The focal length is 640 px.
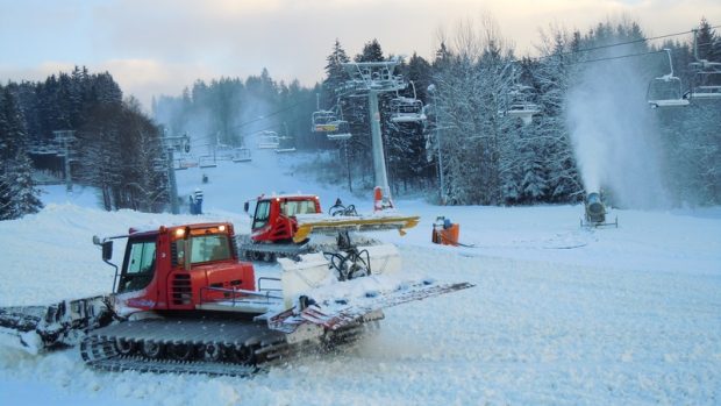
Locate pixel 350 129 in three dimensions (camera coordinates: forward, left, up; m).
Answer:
(62.53, 0.96, 7.12)

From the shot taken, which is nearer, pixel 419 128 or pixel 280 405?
pixel 280 405

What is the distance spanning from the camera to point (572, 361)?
8562 millimetres

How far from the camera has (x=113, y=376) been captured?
9.21 meters

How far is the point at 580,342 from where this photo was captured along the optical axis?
959cm

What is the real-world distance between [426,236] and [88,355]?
56.5 feet

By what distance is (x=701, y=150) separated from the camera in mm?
43219

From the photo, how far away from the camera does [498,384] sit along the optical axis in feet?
24.6

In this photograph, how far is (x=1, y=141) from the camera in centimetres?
5988

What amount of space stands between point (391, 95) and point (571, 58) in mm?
19928

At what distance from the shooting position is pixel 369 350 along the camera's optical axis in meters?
9.88

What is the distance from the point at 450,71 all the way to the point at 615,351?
41.7 meters

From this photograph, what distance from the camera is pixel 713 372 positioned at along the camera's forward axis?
7652mm

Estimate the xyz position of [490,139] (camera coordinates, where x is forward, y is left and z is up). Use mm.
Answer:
(46156, -9296, 4585)

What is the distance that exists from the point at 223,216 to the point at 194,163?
652 centimetres

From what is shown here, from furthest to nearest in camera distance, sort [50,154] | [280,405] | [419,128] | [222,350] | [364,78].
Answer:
1. [50,154]
2. [419,128]
3. [364,78]
4. [222,350]
5. [280,405]

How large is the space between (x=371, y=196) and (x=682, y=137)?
91.9 ft

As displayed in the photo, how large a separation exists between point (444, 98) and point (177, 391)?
42.7 metres

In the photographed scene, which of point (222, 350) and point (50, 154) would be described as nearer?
point (222, 350)

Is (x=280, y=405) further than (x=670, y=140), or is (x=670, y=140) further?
(x=670, y=140)

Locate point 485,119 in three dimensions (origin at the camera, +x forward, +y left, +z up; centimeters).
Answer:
(4612, -896, 600)

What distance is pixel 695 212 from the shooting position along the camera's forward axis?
3872 centimetres

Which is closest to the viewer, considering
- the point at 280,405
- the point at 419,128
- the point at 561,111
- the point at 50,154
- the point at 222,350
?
the point at 280,405
